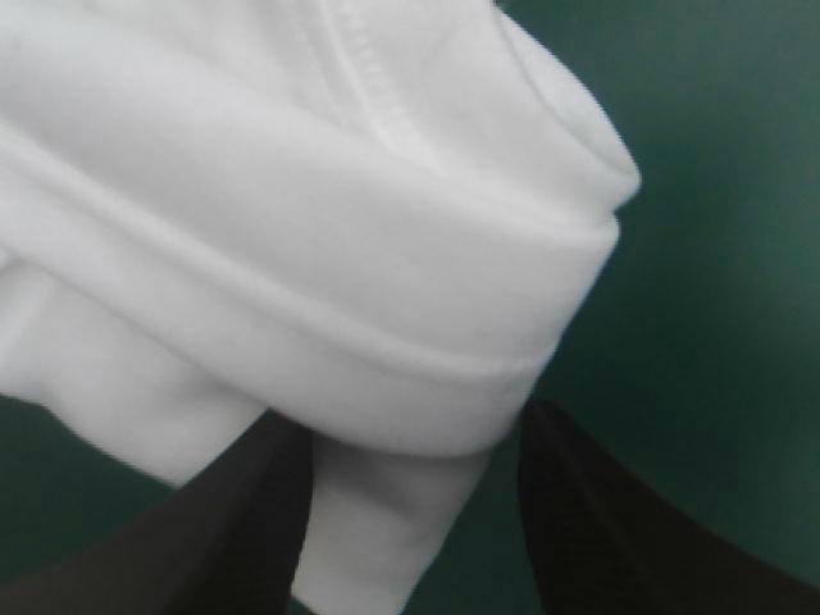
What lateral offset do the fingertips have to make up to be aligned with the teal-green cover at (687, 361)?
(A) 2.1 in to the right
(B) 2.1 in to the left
A

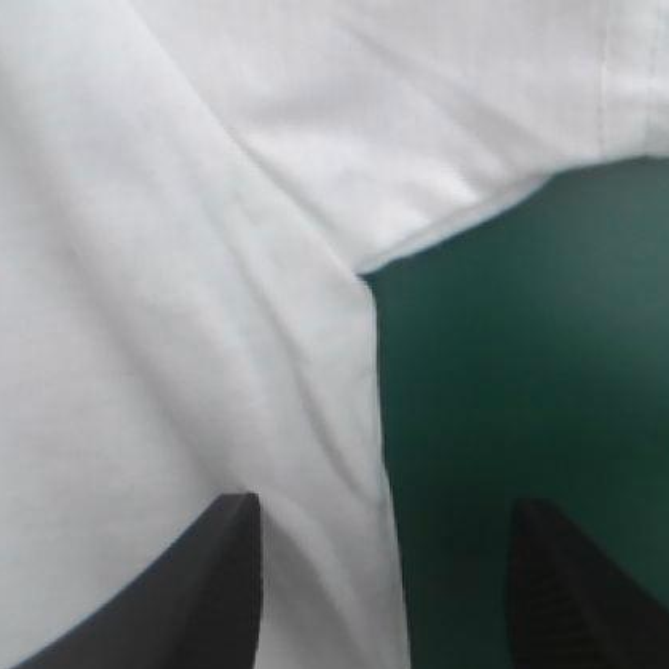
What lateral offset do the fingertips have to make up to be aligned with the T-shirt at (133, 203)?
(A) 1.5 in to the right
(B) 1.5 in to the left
B

